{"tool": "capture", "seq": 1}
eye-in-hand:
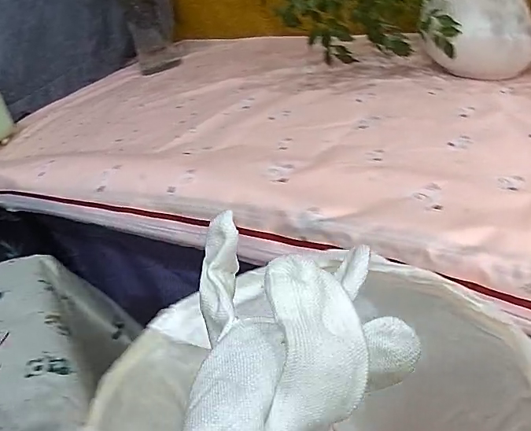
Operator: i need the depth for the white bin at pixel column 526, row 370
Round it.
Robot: Approximately 8 inches.
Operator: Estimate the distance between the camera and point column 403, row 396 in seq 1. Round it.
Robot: It's roughly 13 inches from the lens.
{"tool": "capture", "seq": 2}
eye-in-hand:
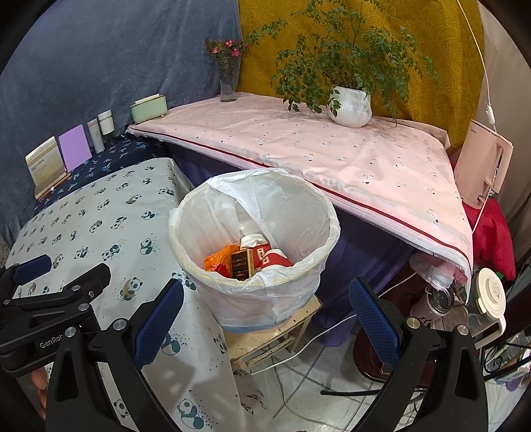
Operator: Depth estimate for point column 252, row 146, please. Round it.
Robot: 17 inches from the camera.
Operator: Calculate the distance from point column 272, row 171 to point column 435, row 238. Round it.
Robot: Somewhere around 12 inches.
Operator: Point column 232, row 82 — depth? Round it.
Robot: Point column 232, row 82 sits about 38 inches away.
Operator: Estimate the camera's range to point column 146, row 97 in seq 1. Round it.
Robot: Maybe 34 inches.
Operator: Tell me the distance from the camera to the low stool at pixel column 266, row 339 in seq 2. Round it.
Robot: The low stool at pixel column 266, row 339 in seq 2 sits about 16 inches away.
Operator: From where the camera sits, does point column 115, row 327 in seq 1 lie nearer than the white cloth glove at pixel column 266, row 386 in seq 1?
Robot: no
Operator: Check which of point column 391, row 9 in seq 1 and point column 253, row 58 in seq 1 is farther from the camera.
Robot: That would be point column 253, row 58 in seq 1.
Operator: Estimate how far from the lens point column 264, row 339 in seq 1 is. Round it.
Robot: Roughly 5 inches.
